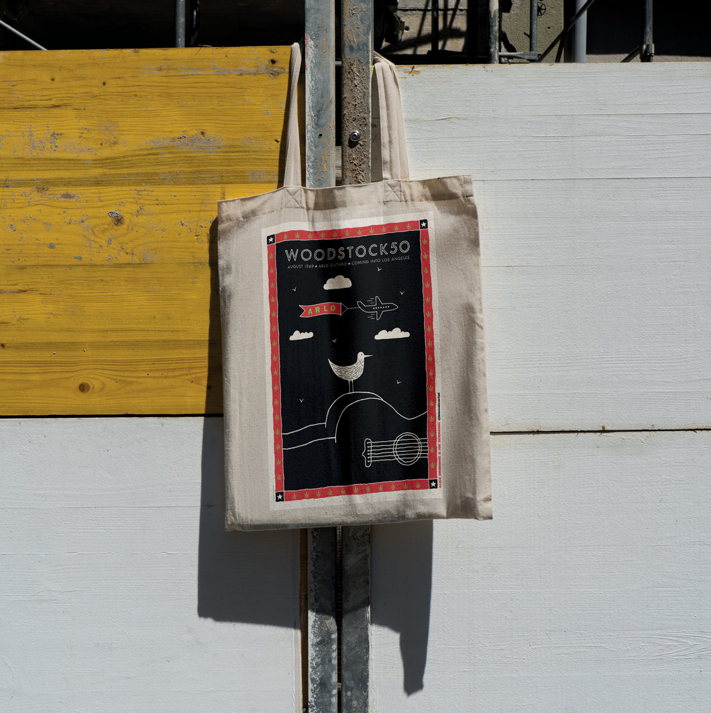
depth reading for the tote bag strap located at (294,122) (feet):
3.9
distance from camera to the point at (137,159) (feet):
4.0
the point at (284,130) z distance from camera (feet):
4.0
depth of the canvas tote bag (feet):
3.8
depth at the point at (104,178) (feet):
4.0
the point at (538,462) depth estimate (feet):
4.0
